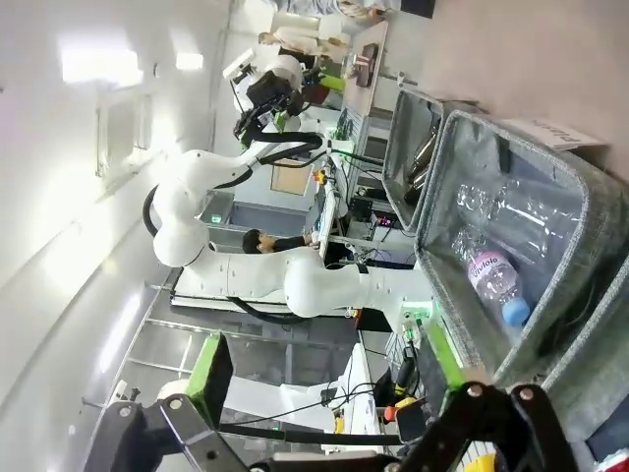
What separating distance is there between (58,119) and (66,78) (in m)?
0.267

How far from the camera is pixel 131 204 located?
9.513 ft

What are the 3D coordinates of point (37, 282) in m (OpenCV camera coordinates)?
(-1.666, 0.238, 1.668)

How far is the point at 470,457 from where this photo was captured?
584 millimetres

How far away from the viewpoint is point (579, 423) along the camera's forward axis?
22.7 cm

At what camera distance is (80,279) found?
2158 millimetres

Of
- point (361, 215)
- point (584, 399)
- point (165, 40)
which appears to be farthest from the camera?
point (165, 40)

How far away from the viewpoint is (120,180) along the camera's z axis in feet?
8.808

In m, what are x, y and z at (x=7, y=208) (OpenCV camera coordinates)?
(-1.608, -0.178, 1.349)

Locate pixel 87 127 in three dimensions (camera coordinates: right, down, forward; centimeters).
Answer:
(-157.4, -80.3, 202.4)

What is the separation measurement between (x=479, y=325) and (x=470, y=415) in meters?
0.344

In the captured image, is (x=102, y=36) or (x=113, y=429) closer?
(x=113, y=429)

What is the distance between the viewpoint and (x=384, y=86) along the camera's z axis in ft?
7.272

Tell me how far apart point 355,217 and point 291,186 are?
799 mm

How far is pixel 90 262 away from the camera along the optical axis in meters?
2.299

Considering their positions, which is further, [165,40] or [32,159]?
[165,40]

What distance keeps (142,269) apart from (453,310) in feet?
11.422

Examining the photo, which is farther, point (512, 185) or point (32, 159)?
point (32, 159)

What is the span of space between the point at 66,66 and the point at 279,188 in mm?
1978

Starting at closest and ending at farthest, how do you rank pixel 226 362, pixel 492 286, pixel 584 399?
1. pixel 226 362
2. pixel 584 399
3. pixel 492 286

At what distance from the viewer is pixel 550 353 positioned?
0.279 metres

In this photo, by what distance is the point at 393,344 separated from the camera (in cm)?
112.3

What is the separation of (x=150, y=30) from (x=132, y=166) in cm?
127.3
